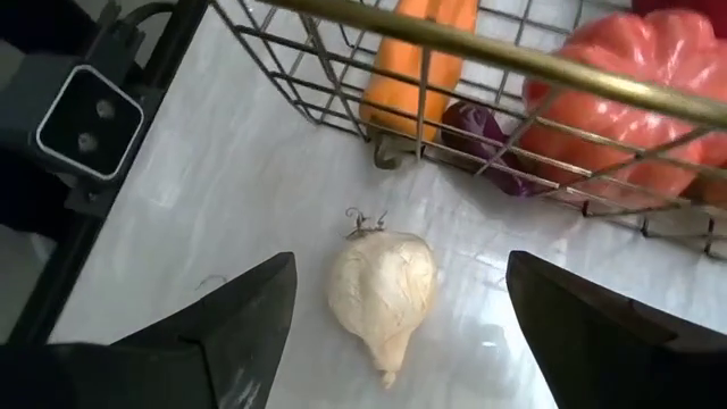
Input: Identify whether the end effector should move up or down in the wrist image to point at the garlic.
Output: down
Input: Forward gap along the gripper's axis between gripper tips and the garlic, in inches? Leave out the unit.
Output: 0.7
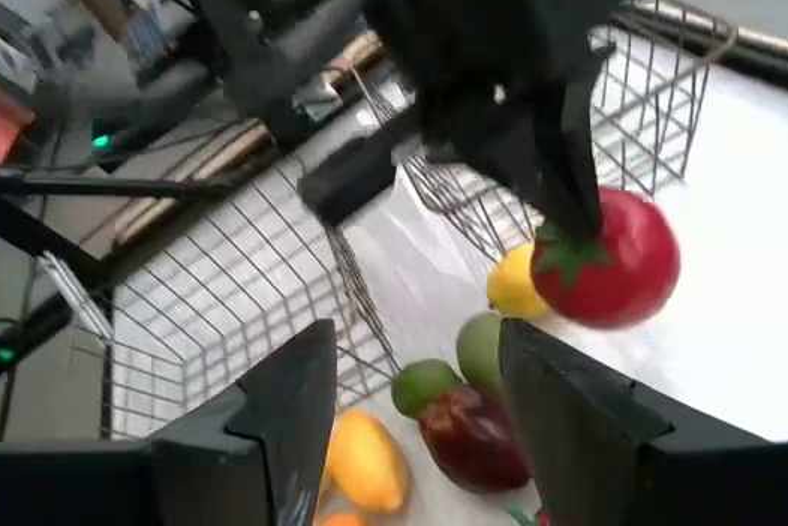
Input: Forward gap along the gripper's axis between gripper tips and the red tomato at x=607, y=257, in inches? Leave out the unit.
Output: 4.5
